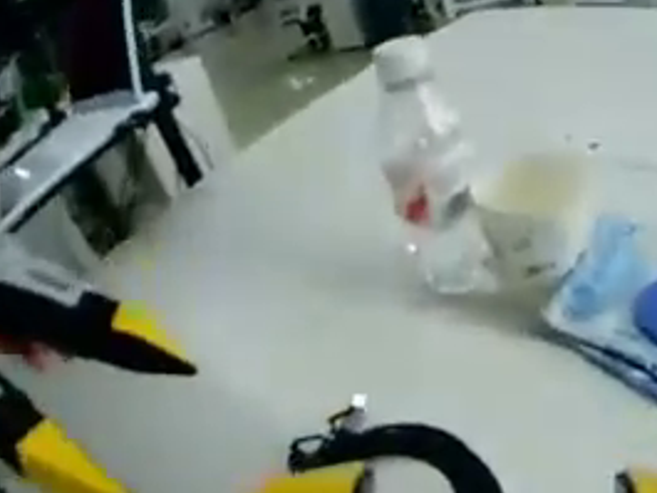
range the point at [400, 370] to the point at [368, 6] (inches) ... 144.0
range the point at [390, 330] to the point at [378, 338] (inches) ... 0.4
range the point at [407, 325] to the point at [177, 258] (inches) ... 12.5
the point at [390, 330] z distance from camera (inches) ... 14.1
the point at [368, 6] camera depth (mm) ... 3498
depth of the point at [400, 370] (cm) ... 32.4
